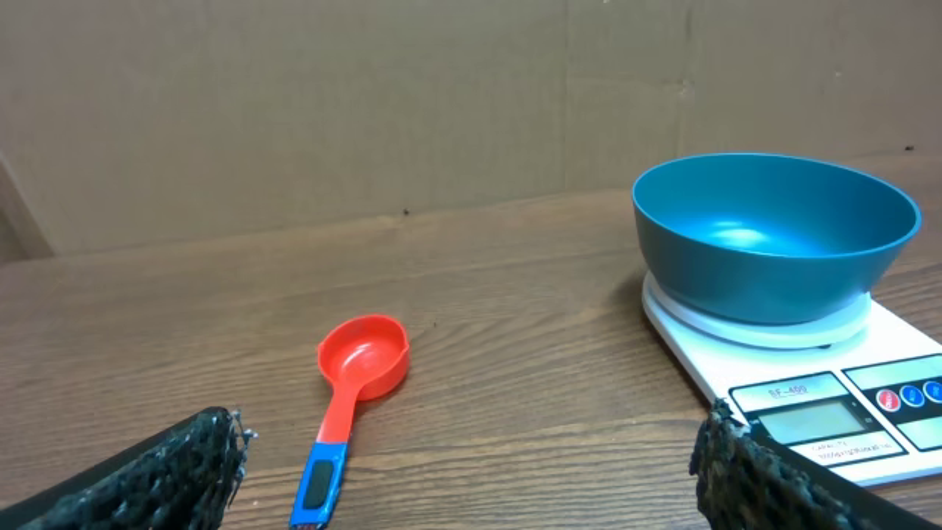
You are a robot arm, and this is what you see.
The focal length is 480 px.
Pulling the blue bowl at column 776, row 233 toward the side edge of the photo it's closest to: right or left?
right
If this photo were rotated 180 degrees, which side would the blue bowl at column 776, row 233 be on, right or left?
left
